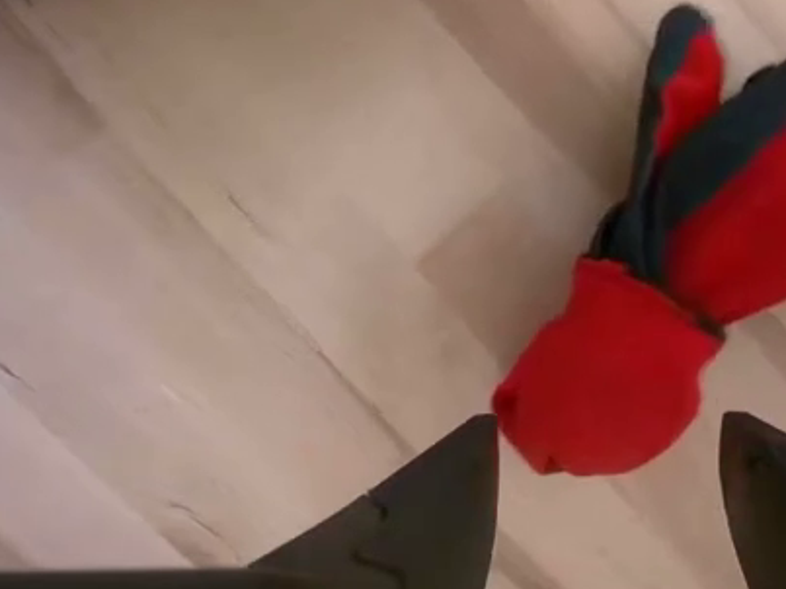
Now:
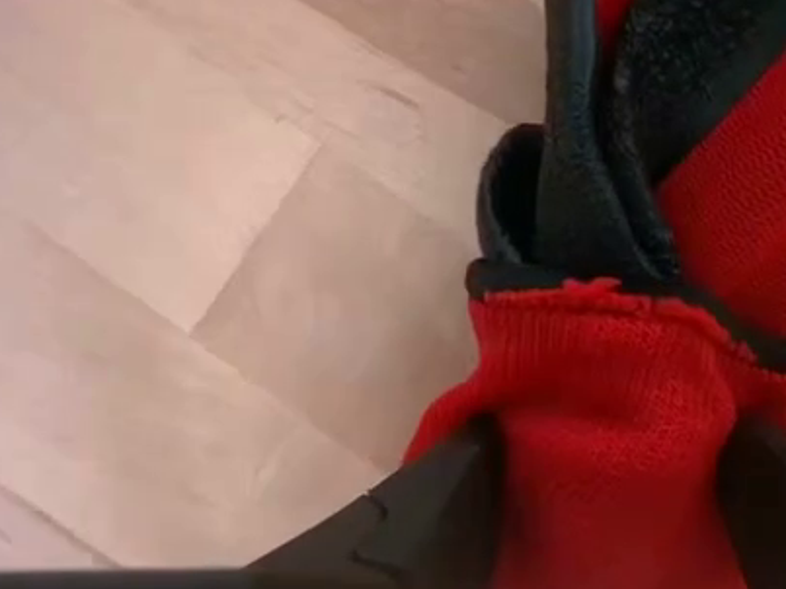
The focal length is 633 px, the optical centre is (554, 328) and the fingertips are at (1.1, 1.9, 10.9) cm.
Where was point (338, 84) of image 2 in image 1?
[520, 150]
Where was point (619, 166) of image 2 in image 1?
[651, 225]
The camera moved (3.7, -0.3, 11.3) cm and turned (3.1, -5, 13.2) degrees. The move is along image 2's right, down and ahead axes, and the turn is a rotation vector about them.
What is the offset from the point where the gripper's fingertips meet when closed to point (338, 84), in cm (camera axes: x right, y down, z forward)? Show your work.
Same point in image 1: (520, 150)
Lens distortion: small
Corrected for the turn = (520, 150) rotated by (-3.1, 5, -13.2) degrees = (540, 193)
Shift in x = 540 - 338 = 202 px
Pixels from centre = 540 - 554 = -14 px
Depth = (focal length * move right - pixels from centre * move ahead) / shift = (633 * 3.7 - (-14) * 11.3) / 202 = (2342.1 - (-158.2)) / 202 = 2500.3 / 202 = 12.4 cm
Right of the camera = (x - centre x) * depth / focal length = (338 - 554) * 12.4 / 633 = -4.2 cm
Down from the camera = (y - centre y) * depth / focal length = (84 - 328) * 12.4 / 633 = -4.8 cm
From the fingertips = (right, down, depth) - fingertips = (-4.2, -4.8, 12.4) - (1.1, 1.9, 10.9) = (-5.3, -6.7, 1.5) cm
If I closed now, would that point be between the fingertips? no
